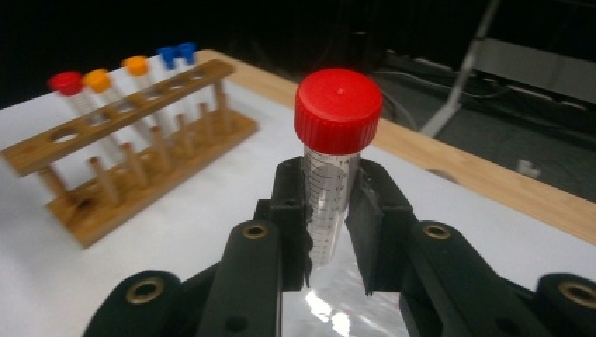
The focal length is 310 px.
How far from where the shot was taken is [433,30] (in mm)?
1888

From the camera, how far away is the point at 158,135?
29.9cm

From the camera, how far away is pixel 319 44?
1508 millimetres

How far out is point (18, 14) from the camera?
29.16 inches

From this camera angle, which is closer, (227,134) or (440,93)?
(227,134)

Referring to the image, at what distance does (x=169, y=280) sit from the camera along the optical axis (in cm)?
5.9

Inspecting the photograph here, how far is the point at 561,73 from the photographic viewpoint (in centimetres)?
128.6

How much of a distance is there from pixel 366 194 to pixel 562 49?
1.845 m

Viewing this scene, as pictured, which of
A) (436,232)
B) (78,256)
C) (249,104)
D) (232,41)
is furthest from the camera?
(232,41)

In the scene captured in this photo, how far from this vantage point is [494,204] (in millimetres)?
335

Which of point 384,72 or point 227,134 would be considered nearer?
point 227,134

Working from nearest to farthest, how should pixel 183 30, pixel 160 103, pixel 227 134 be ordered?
pixel 160 103, pixel 227 134, pixel 183 30

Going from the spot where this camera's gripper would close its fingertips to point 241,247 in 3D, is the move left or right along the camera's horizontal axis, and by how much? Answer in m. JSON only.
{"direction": "left", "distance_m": 0.021}

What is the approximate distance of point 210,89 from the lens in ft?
1.650

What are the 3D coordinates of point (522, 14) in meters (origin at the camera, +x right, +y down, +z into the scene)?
(1.112, -0.760, 1.500)

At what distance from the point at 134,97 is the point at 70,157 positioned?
135 mm

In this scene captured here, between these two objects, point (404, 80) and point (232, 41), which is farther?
point (404, 80)

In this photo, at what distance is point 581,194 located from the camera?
3.953 ft

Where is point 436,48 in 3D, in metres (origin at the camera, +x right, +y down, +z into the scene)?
(0.891, -0.769, 1.949)

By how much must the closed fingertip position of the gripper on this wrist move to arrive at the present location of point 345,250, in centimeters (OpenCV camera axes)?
(3.6, 7.1, 17.5)

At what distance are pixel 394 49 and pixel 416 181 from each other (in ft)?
6.427

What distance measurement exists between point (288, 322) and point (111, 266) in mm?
165

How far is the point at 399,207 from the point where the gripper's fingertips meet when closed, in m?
0.043

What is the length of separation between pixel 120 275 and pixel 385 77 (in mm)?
1894

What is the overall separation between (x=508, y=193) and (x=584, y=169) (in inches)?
53.43

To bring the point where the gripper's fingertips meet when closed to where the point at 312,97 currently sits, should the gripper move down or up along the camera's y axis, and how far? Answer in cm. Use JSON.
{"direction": "up", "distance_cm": 2.1}

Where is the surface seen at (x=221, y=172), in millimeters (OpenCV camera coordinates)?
(-90, 5, 362)
